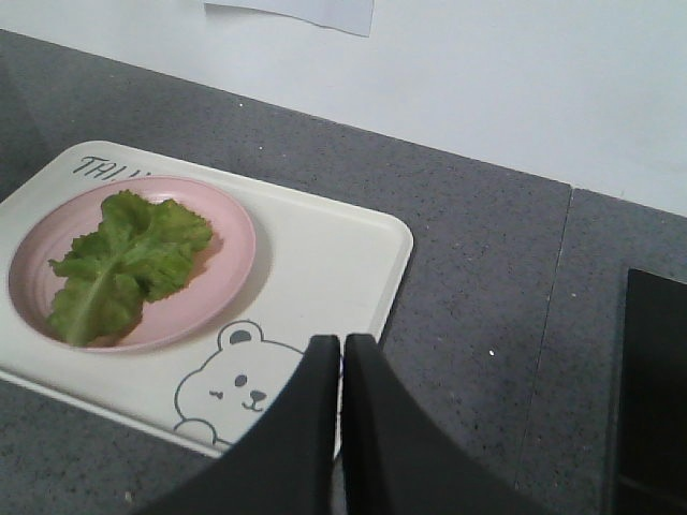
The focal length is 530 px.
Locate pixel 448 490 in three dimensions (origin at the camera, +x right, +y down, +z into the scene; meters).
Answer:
(0.012, 0.030, 0.063)

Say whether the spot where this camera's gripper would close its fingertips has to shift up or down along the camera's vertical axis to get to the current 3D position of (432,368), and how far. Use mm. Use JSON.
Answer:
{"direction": "down", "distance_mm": 70}

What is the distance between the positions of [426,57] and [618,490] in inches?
16.27

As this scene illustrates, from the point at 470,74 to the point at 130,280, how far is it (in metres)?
0.38

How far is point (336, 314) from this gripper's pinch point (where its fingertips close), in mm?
319

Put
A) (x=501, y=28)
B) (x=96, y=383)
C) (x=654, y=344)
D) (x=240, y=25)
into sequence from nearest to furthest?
(x=96, y=383) < (x=654, y=344) < (x=501, y=28) < (x=240, y=25)

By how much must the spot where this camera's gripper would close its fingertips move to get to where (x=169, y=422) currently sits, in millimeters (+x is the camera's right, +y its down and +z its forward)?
(-120, 96, 248)

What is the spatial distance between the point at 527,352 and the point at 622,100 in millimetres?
259

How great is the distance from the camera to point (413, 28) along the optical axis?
53.3 cm

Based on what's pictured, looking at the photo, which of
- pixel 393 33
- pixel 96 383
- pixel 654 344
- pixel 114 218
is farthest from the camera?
pixel 393 33

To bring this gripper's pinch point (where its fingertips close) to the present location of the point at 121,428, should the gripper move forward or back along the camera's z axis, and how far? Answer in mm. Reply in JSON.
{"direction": "forward", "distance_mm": 245}

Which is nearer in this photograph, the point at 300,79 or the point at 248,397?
the point at 248,397

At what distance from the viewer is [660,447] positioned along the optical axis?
1.205ft

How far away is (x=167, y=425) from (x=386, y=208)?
0.935 feet

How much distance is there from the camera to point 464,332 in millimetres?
436

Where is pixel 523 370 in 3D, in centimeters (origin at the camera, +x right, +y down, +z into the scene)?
(13.9, 10.1, 41.2)

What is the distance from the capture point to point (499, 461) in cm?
36.1

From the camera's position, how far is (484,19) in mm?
500

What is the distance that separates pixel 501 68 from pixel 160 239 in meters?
0.36

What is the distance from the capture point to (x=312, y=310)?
1.443 ft

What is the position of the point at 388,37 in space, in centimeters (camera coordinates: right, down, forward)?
(4.6, -20.8, 54.9)

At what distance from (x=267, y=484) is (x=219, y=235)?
17.10 inches

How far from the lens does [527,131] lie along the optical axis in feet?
1.83

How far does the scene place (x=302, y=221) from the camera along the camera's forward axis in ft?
1.68

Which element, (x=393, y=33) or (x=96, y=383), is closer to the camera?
(x=96, y=383)

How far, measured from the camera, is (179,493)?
62 mm

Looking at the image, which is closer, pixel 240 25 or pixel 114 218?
pixel 114 218
